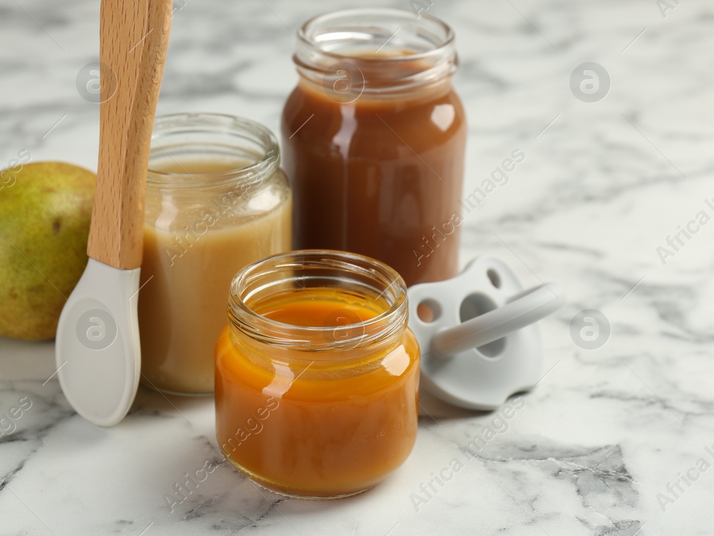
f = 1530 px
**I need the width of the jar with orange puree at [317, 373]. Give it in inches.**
My estimate is 2.2 inches.

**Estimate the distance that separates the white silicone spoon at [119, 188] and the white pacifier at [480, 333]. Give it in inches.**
About 4.5 inches.

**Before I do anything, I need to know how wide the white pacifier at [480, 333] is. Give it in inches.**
1.7 inches, roughly.

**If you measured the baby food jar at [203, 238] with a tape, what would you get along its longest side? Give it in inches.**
Around 3.4 inches long.

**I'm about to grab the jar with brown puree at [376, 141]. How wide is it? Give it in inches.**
I'd put it at 2.3 inches.

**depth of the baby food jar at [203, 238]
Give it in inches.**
The depth is 18.1 inches.

